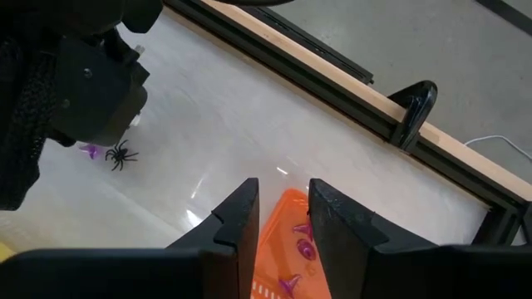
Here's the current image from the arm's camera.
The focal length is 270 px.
Drawing a vertical line through the small black plastic spider at x=119, y=153, how many of the black frame rail at x=509, y=213 and the small black plastic spider at x=119, y=153 lie strictly to its left in the picture: one or none?
1: none
2: one
1
Imagine wiping the image blank with a sideways stroke beginning at the right border. Does the small black plastic spider at x=119, y=153 vanish ahead of the centre point?
1: no
2: yes
1
